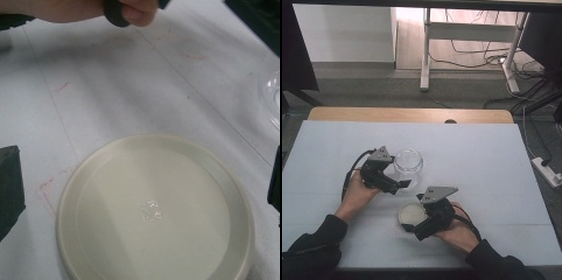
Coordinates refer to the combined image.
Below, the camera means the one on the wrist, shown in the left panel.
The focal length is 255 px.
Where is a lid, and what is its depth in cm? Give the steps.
Location: (155, 210)
Opposite edges: (59, 207), (250, 207)
Size in pixels = 250 - 59 = 191 px
Real size ≈ 8.5 cm
Distance = focal length × real size / size in pixels = 255 × 8.5 / 191 = 11.3 cm
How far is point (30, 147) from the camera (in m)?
0.159
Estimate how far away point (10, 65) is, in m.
0.213
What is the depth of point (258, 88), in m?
0.174
